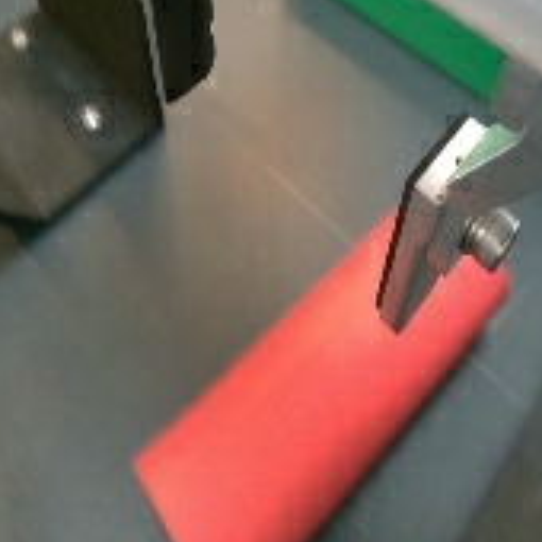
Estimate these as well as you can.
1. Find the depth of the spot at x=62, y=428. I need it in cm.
20.2
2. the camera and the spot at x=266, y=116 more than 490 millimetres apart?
no
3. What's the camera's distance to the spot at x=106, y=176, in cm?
26.1
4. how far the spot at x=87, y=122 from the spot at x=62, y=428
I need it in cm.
12.4
